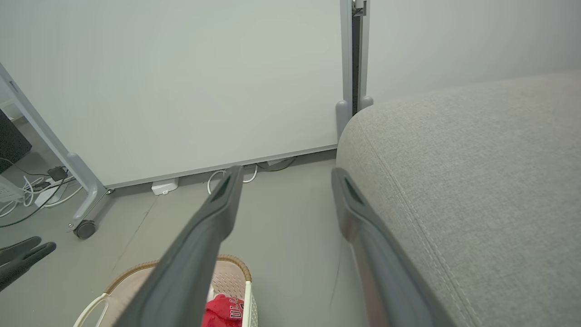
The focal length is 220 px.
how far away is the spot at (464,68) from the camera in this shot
approx. 66.7 centimeters
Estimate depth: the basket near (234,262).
approx. 41.5 centimeters
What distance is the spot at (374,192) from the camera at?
approx. 28.7 centimeters
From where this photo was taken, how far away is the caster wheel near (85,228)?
approx. 73.1 centimeters
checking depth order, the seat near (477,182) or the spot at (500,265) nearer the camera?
the spot at (500,265)
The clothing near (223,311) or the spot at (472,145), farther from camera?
the clothing near (223,311)
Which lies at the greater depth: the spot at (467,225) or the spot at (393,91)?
the spot at (393,91)
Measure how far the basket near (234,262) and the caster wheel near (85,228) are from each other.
approx. 67.5 centimeters
